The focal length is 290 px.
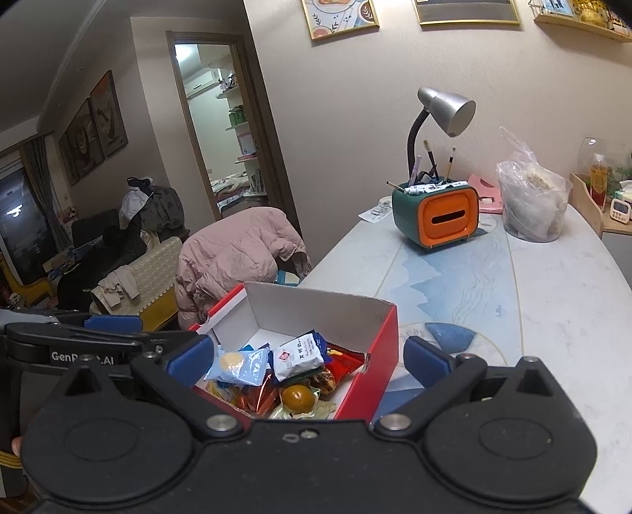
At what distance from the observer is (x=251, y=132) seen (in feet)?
8.699

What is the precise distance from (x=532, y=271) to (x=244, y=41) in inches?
118.00

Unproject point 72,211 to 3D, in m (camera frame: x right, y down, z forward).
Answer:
(-3.494, -0.848, 3.217)

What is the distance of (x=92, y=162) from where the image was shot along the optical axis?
2.315 metres

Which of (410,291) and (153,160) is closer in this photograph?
(410,291)

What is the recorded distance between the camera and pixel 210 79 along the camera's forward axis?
10.523ft

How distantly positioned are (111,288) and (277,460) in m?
1.783

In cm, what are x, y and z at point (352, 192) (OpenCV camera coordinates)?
(18.5, -33.8, 125.3)

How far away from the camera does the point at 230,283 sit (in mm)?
1048

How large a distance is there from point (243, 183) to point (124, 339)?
3.812 meters

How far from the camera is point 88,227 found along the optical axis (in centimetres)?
276.2

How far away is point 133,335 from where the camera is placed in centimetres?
14.1

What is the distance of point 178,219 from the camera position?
1.887 metres

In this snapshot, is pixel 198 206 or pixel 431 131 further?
pixel 198 206

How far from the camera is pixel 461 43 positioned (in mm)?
705

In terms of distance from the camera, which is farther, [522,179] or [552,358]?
[522,179]

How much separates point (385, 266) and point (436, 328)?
23.8cm

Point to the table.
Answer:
(561,316)
